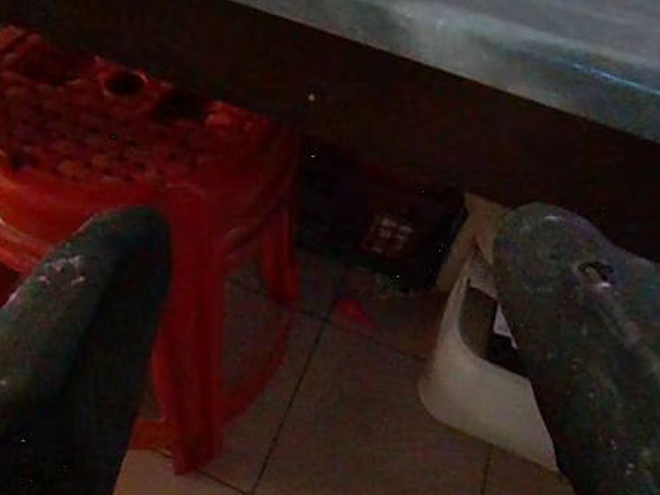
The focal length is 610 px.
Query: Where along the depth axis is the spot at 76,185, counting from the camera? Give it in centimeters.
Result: 42.6
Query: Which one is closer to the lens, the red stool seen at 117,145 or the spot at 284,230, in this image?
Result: red stool seen at 117,145
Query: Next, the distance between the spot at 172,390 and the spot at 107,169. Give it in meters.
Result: 0.265
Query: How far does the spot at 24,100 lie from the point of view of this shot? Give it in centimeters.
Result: 46.9
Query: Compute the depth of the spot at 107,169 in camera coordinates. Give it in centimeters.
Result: 43.9
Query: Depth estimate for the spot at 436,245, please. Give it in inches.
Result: 35.3
